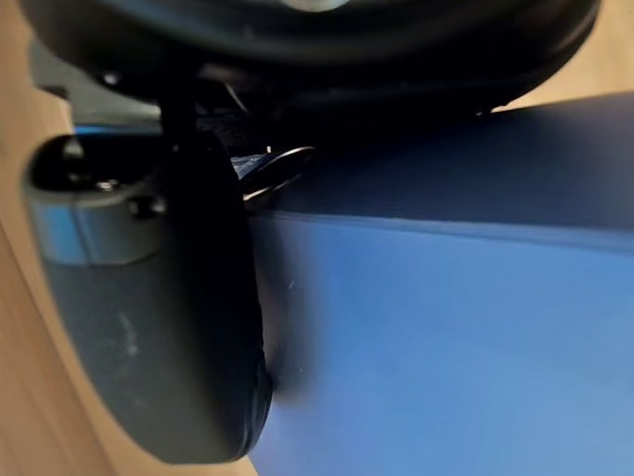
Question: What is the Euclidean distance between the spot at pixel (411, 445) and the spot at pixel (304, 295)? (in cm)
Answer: About 5.0 cm

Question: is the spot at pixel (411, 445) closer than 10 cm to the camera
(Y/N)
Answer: Y

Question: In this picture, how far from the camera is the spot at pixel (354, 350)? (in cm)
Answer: About 6.2 cm

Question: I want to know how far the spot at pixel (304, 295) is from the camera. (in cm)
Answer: About 6.8 cm

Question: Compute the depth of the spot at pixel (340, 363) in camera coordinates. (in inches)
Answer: About 2.7 in

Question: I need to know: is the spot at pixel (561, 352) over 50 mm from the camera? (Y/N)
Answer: N

